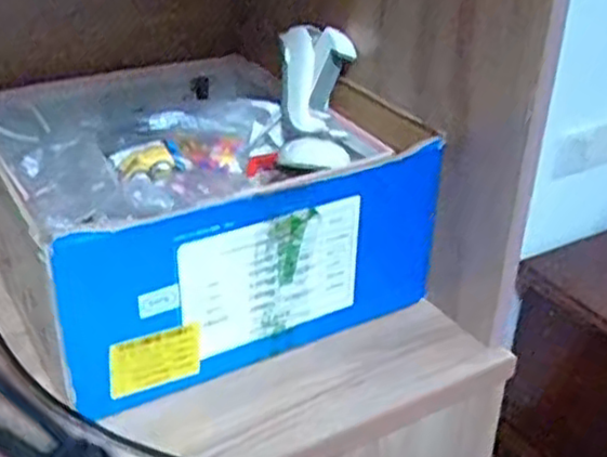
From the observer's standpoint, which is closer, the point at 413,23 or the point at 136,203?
the point at 136,203

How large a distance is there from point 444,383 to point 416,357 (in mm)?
36

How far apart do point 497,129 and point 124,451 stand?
367mm

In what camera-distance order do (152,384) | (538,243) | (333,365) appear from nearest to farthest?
(152,384), (333,365), (538,243)

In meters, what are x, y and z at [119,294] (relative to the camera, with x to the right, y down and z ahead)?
(-0.123, 0.044, 0.514)

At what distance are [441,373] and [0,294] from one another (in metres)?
0.38

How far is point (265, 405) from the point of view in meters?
0.58

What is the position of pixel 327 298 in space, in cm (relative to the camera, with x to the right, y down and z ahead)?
(1.9, 5.5, 61.3)

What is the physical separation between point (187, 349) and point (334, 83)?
0.27 meters

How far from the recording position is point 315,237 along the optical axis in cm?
57.8

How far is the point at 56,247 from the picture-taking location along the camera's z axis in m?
0.47

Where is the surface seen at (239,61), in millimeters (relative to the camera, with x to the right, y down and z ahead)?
(-69, -180, 828)

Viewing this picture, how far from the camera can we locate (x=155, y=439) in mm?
526

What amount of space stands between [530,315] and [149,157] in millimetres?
934

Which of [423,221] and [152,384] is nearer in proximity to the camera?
[152,384]

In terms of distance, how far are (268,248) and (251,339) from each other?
0.256ft

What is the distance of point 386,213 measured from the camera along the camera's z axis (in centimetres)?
60.6

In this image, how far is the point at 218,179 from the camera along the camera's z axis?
58.7 centimetres

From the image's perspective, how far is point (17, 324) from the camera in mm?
637

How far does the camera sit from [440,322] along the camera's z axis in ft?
2.16

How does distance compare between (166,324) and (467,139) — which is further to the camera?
(467,139)

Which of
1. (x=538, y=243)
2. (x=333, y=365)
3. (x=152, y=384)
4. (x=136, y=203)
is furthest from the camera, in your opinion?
(x=538, y=243)

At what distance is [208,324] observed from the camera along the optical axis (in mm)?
565
